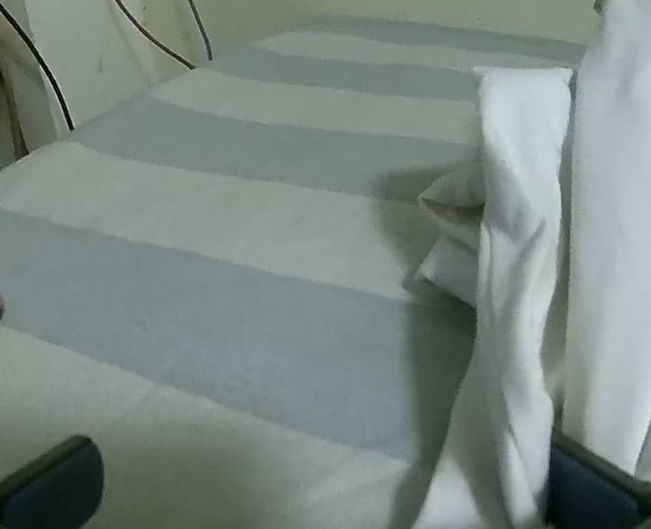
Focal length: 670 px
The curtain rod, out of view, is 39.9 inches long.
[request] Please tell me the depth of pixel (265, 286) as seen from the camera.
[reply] 0.224 meters
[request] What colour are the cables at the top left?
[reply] The cables are black.
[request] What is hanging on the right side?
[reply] White fabric
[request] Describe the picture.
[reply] A flat surface with a wide-striped cover sits against a pale wall, with white fabric hanging at the right, dark cables at the upper left and dark gripper tips at the bottom corners.
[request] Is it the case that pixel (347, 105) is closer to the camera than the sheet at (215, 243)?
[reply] no
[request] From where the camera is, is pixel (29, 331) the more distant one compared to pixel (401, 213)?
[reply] no
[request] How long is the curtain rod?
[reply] The curtain rod is 39.9 inches long.
